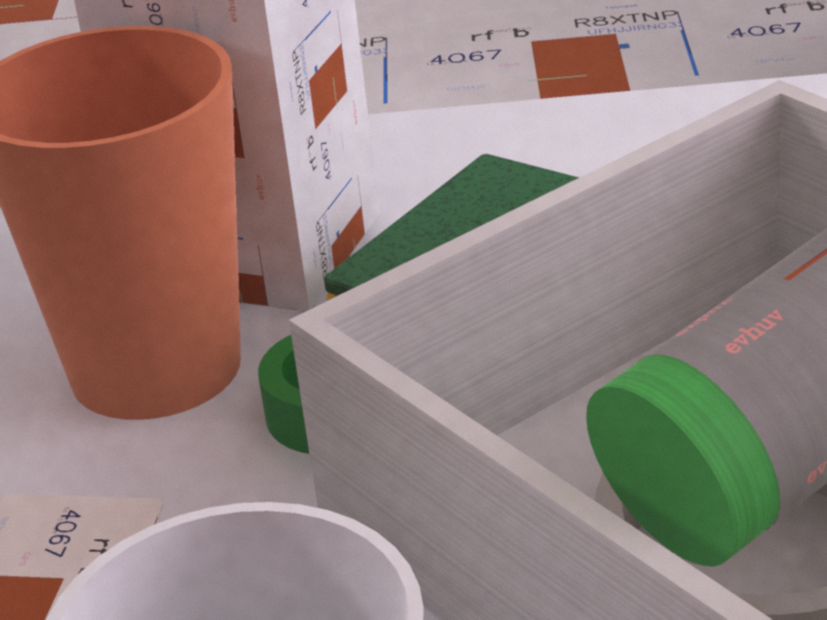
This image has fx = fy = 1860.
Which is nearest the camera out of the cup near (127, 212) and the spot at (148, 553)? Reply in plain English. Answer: Should be the spot at (148, 553).
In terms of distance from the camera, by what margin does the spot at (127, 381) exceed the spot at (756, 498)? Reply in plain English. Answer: That's about 0.175 meters.
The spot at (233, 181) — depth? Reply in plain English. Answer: 0.601 meters or so.
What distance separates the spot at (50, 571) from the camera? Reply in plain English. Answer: Roughly 0.557 meters from the viewpoint.
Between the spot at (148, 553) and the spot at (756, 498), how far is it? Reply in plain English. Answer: The distance is about 0.141 meters.
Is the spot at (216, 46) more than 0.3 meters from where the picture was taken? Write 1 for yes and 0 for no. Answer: 1
